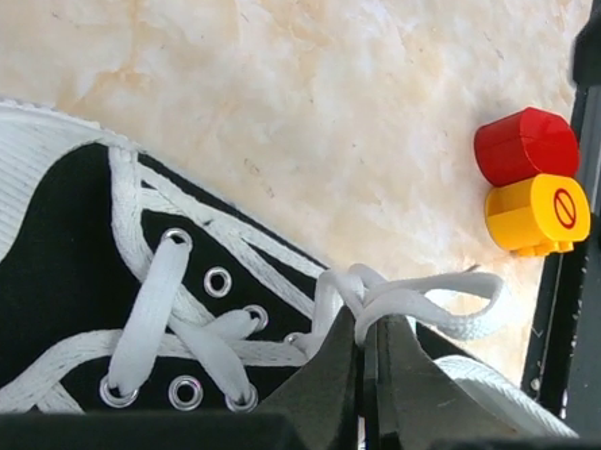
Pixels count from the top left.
The horizontal direction the shoe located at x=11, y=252 must move in the image to reach the red plastic cylinder is right.
Distance to the camera of the shoe, compared with the red plastic cylinder: closer.
Sliding the red plastic cylinder over to the shoe would move it in the image in this vertical direction: down.
